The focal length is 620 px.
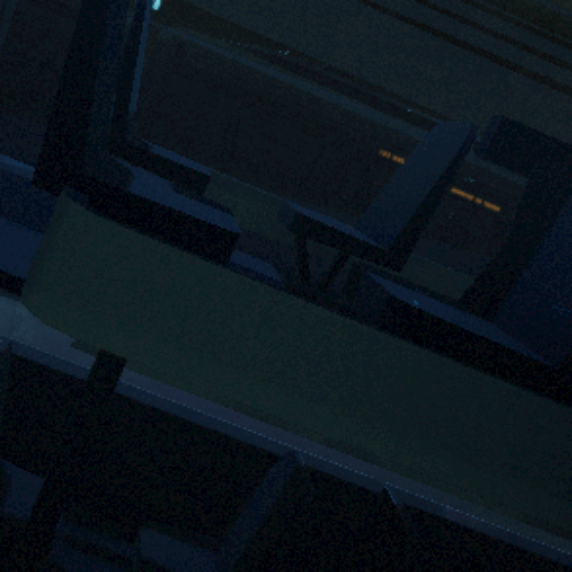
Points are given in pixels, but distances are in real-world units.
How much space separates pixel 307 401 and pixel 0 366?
214 cm

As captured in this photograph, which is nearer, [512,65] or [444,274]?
[444,274]

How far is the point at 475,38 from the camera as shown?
2530 centimetres

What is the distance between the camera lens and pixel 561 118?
26837mm

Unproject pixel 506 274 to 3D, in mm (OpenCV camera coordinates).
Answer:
(653, -56, 2032)

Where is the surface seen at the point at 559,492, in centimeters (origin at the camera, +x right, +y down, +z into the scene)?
(53, 39, 145)

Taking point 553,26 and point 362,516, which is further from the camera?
point 553,26

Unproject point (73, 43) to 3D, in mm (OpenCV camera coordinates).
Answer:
(-472, -535, 1268)

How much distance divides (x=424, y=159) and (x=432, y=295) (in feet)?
4.07

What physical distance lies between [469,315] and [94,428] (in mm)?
1193

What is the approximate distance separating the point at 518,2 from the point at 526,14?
0.58 meters

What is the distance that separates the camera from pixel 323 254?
353cm

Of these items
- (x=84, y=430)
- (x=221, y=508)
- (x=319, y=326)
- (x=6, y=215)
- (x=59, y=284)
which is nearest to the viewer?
(x=59, y=284)

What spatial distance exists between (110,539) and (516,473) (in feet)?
9.80

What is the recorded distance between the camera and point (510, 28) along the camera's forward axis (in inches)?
1022

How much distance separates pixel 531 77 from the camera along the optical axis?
26113 mm

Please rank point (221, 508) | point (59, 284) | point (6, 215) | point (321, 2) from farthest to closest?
point (321, 2), point (221, 508), point (6, 215), point (59, 284)

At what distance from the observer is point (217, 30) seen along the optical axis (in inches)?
924

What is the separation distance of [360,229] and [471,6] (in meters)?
25.9

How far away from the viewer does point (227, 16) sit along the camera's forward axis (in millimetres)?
23399

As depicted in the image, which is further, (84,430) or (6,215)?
(6,215)

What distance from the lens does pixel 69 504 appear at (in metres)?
3.86

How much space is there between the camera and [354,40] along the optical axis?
24387 mm
